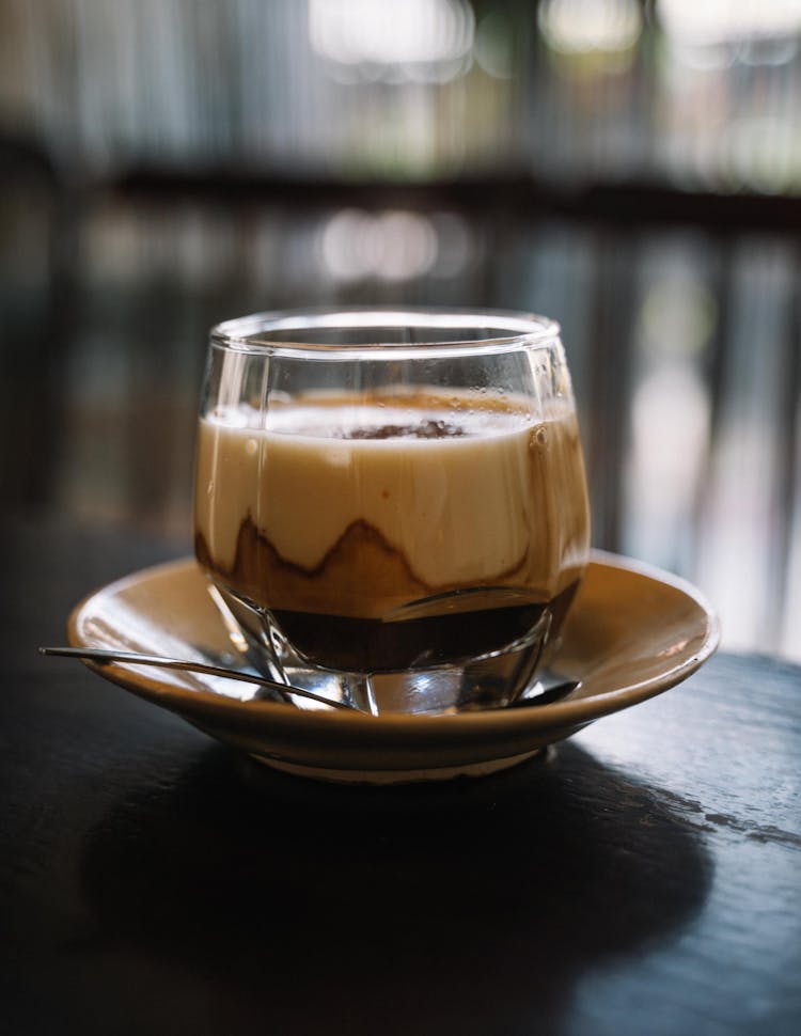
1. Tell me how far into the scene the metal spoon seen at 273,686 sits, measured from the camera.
Depth: 36.7cm.
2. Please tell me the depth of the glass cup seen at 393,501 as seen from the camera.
About 37.5cm from the camera.
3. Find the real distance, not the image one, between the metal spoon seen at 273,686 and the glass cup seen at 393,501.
approx 4.4cm
